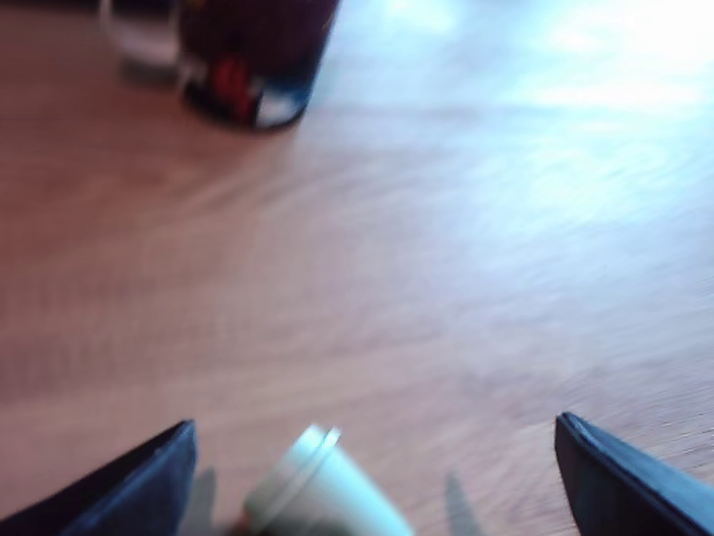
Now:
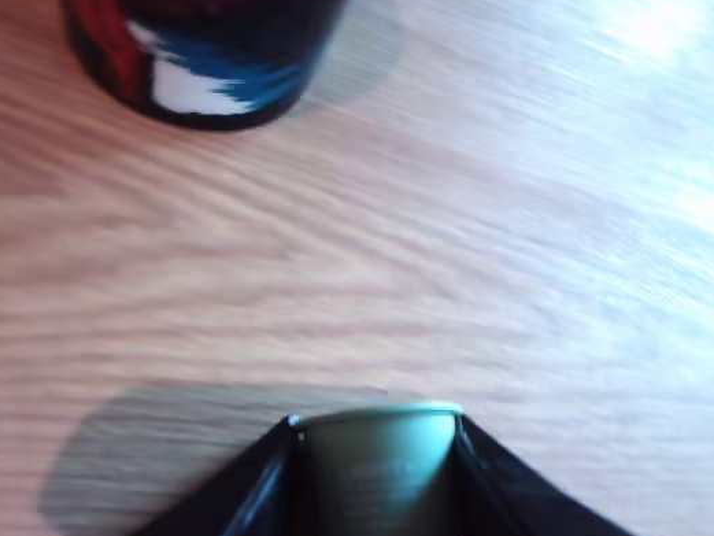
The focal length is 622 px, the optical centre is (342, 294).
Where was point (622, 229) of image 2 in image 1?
[512, 85]
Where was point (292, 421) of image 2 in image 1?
on the gripper
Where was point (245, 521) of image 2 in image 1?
on the gripper
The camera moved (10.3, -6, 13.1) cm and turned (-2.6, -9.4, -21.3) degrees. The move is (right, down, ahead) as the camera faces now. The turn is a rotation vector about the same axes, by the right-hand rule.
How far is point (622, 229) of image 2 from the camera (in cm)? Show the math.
In image 1: (512, 85)
Lens distortion: small
With the camera's turn undone = (512, 85) rotated by (2.6, 9.4, 21.3) degrees = (707, 140)
Shift in y = 140 - 229 = -89 px
Pixels from centre = 140 - 294 = -154 px
Depth = (focal length * move down - pixels from centre * move ahead) / shift = (622 * (-6) - (-154) * 13.1) / (-89) = (-3732 - (-2017.4)) / (-89) = -1714.6 / (-89) = 19.3 cm
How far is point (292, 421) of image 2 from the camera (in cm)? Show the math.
In image 1: it moves with the camera, so can't triangulate
Depth ~ 13.0 cm
